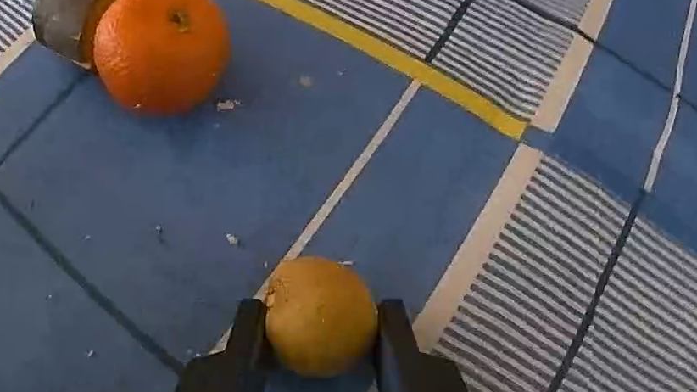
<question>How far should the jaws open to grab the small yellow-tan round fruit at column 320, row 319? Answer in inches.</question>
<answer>0.9 inches.</answer>
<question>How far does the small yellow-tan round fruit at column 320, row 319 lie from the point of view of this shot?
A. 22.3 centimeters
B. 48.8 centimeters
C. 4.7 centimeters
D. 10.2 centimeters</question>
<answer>D</answer>
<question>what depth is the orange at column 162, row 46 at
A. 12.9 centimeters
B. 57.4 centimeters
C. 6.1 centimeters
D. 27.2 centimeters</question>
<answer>A</answer>
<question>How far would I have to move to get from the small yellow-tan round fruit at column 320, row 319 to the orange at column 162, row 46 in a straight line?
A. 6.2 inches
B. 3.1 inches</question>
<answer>B</answer>
